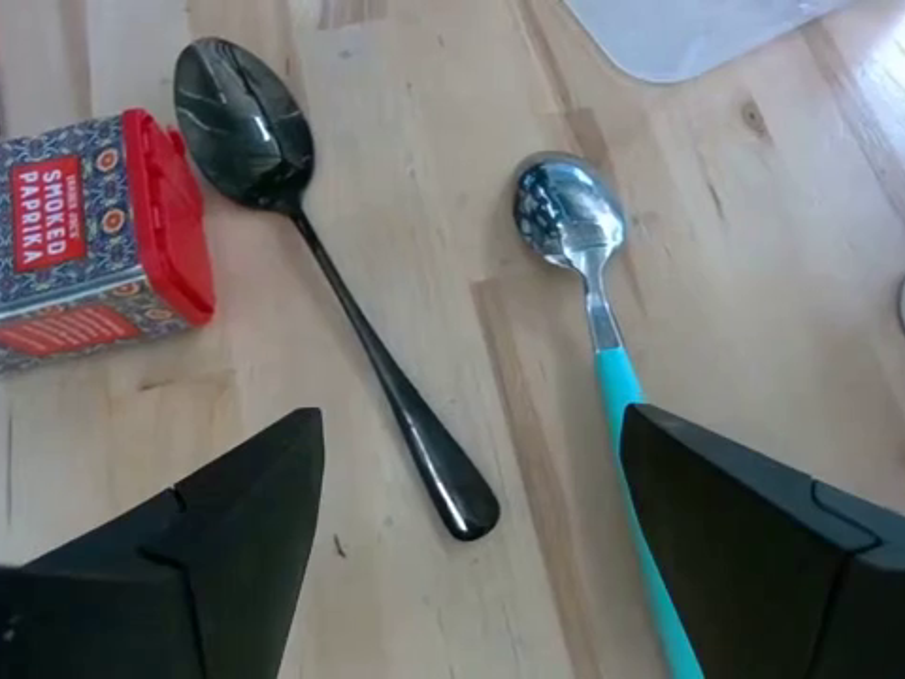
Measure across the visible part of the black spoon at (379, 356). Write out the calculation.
Real size ≈ 20.1 cm
Opposite edges: (192, 43), (486, 533)
Apparent size = √((486 - 192)² + (533 - 43)²) = 571 px
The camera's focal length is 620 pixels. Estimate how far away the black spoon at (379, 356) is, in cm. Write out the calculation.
Distance = focal length × real size / apparent size = 620 × 20.1 / 571 = 21.8 cm
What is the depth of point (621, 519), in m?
0.196
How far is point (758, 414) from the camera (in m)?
0.205
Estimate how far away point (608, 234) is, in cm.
21.8
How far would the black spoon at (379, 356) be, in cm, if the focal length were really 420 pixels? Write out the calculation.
Distance = focal length × real size / apparent size = 420 × 20.1 / 571 = 14.8 cm
